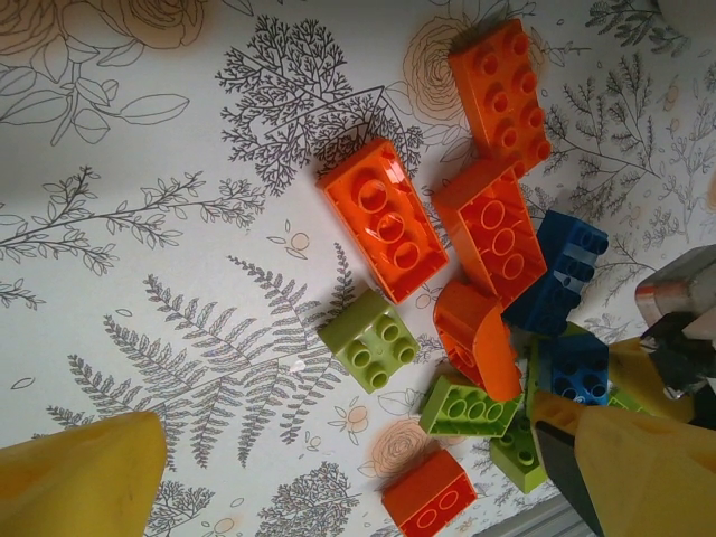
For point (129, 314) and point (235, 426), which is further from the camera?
point (235, 426)

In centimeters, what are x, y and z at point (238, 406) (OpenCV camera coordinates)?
(-5.3, 5.9, 18.8)

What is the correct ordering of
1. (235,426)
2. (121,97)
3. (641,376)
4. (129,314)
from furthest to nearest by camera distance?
(641,376), (235,426), (129,314), (121,97)

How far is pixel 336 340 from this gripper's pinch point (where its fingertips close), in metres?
0.09

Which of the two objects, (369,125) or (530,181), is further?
(530,181)

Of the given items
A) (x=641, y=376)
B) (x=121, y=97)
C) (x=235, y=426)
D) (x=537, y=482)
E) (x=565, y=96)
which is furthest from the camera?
(x=537, y=482)

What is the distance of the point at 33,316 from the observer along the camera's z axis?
140 millimetres

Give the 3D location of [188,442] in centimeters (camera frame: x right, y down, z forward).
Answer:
(-7.3, 7.3, 18.3)

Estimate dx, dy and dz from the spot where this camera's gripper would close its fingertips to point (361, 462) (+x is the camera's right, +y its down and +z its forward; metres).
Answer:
(-0.002, 0.071, 0.142)

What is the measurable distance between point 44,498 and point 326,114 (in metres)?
0.14

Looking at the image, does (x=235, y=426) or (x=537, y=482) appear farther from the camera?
(x=537, y=482)

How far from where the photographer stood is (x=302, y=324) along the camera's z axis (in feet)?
0.62

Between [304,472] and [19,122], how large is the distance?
0.19 meters

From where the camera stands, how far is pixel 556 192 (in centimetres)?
23.2

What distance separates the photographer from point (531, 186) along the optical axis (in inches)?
8.73

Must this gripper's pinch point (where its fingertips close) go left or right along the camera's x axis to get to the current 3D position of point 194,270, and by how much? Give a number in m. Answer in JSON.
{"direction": "left", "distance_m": 0.063}

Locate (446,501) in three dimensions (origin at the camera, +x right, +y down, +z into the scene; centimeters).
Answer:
(4.9, 13.3, 24.8)

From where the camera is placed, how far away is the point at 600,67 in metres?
0.21

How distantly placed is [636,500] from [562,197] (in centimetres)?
18.8

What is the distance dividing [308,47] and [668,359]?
0.16 meters

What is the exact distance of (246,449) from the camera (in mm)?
198

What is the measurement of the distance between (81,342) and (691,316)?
205mm

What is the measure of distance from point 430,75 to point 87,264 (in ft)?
0.47

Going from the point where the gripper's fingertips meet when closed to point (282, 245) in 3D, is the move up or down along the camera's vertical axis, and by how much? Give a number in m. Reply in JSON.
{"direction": "up", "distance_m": 0.044}

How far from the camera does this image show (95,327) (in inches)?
5.90

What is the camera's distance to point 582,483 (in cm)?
19.1

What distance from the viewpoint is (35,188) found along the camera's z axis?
129 mm
